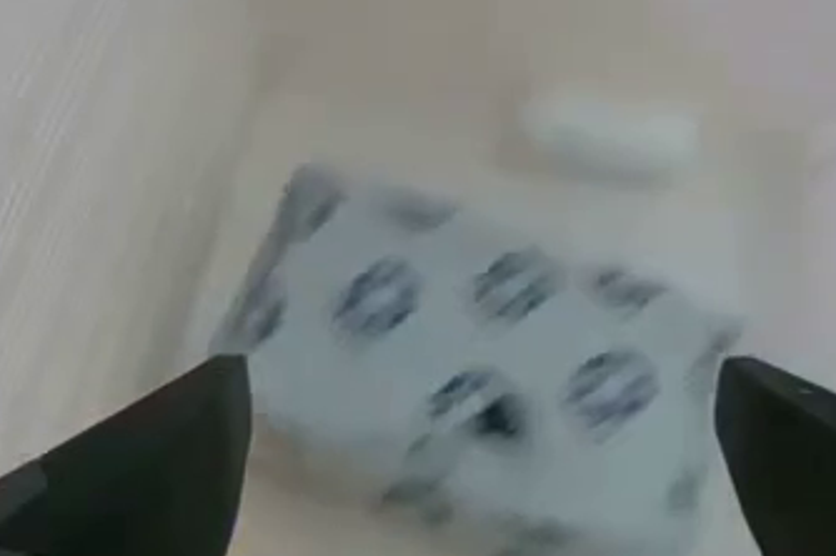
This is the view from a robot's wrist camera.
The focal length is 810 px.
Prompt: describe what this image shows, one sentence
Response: A blurry close-up of a pale object with dark round printed marks between two dark gripper fingers, with a small white cylindrical object behind it on a light surface.

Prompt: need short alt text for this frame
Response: Blurry wrist-cam view of a gripper around a pale object printed with dark round marks.

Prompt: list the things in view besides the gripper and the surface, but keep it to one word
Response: Objects

Prompt: How deep is the short white cylinder located at (x=606, y=131) relative to the fingertips, in the gripper's pointing direction?
Response: 26.2 cm

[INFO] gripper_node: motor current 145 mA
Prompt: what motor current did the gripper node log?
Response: The gripper node logged a motor current of 145 mA.

Prompt: I need to line up with the short white cylinder located at (x=606, y=131). How far sideways?
Response: Right by 7.4 cm

